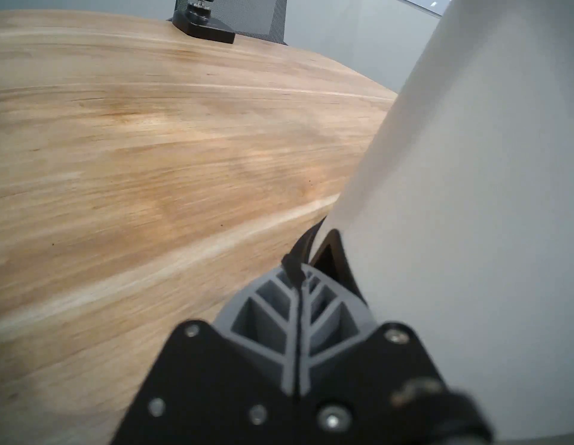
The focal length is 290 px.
How far off is the spot at <363, 7> from whoever took this picture?
2.379 m
At what distance from the camera does the spot at <95, 373> appear?
0.088 m
If I'm looking through this camera, how far away is the spot at <120, 353>?
0.096 m
Tell me which of the spot at <120, 205> and the spot at <162, 101> sits nearer to the lens.
the spot at <120, 205>
